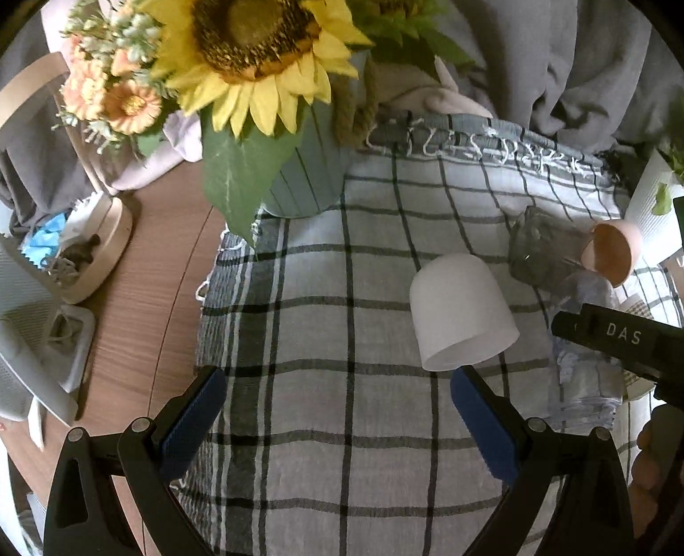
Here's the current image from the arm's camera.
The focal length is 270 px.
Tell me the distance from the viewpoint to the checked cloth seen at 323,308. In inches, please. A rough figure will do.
9

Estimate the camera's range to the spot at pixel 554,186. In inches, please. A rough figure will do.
12

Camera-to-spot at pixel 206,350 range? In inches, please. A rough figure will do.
8

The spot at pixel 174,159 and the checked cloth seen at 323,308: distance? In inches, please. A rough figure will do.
15

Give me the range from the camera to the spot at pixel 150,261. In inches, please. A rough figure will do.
10

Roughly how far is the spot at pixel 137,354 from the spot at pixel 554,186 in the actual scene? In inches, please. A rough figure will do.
22

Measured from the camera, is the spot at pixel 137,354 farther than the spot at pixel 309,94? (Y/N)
Y.

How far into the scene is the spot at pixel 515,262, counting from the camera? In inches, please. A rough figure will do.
8

